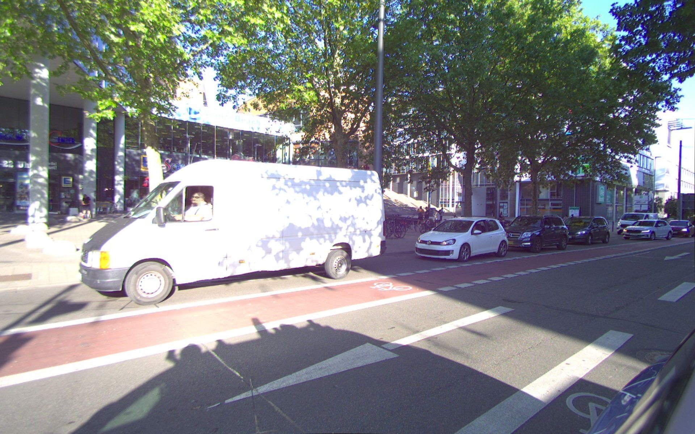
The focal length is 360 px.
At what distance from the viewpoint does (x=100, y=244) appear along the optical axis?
5629mm

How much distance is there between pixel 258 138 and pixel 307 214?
43581 mm

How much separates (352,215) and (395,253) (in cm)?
543

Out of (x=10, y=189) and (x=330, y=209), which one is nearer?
(x=330, y=209)

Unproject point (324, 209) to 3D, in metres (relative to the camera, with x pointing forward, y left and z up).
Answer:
(8.12, 0.42, 0.07)

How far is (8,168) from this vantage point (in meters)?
27.5

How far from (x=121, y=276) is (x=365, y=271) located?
5.52 m

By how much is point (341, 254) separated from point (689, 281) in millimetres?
8002

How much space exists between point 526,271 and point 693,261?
740cm

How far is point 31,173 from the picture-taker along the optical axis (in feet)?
64.7

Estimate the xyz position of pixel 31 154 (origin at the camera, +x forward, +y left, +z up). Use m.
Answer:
(19.69, 17.07, 3.07)

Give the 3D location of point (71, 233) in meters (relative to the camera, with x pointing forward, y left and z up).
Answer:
(17.54, 13.26, -0.97)

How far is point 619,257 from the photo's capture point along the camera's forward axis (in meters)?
13.1

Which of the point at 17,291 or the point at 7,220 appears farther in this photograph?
the point at 7,220

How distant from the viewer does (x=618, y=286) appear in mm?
7626

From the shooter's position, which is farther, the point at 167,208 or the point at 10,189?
the point at 10,189

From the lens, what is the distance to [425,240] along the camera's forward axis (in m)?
12.2

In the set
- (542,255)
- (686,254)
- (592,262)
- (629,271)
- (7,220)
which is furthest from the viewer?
(7,220)

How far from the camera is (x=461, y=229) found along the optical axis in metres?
12.3

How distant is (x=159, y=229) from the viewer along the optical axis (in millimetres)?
5972

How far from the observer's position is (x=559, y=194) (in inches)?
2186

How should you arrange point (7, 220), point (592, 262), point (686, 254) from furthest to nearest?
point (7, 220)
point (686, 254)
point (592, 262)

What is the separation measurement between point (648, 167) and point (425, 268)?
82670mm
